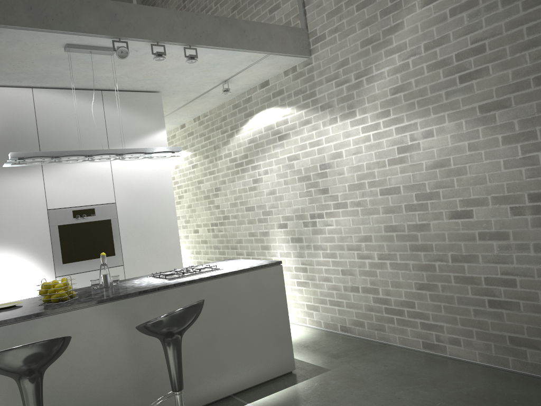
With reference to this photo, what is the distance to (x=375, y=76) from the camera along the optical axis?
170 inches

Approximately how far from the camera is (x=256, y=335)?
3905 mm

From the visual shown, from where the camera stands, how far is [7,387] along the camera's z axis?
2870 mm

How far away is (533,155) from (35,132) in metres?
4.53

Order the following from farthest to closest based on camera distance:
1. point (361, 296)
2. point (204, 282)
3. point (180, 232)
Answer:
point (180, 232) → point (361, 296) → point (204, 282)

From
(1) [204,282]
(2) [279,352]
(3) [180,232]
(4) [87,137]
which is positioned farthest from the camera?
(3) [180,232]

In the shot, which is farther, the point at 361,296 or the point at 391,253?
the point at 361,296

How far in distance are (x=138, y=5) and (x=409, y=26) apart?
230 centimetres

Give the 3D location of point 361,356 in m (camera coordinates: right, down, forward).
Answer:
(0.83, 1.40, 4.28)

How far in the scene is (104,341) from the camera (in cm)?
321

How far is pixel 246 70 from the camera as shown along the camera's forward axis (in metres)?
5.21

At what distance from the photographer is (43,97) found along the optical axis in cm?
487

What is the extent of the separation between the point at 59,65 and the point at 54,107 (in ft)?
2.44

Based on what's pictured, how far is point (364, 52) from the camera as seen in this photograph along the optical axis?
4405 mm

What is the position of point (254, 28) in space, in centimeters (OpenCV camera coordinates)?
(-16, -172, 463)

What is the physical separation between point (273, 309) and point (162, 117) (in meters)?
2.83

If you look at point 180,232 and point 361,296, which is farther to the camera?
point 180,232

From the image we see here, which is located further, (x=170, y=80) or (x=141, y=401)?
(x=170, y=80)

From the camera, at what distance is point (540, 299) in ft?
10.9

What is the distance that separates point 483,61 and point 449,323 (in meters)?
2.12

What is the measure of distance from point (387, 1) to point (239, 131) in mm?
2763

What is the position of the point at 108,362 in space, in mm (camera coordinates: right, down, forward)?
(-1112, 1097, 3217)

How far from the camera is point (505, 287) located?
351cm
